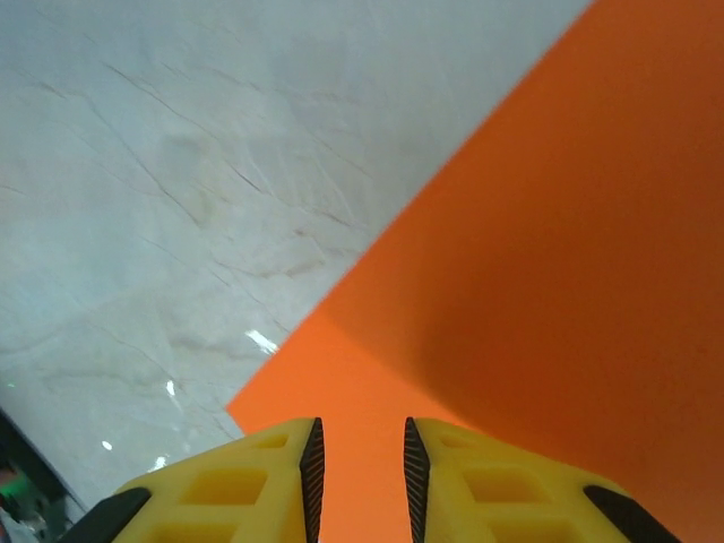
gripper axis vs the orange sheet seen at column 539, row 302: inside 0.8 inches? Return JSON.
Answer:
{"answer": false}
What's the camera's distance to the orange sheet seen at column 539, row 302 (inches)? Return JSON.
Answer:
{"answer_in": 3.3}
